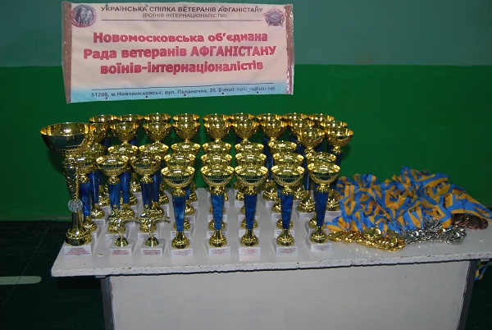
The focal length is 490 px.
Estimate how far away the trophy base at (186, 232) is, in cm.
145.2
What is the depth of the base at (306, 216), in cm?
179.9
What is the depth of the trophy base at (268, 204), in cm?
167.7
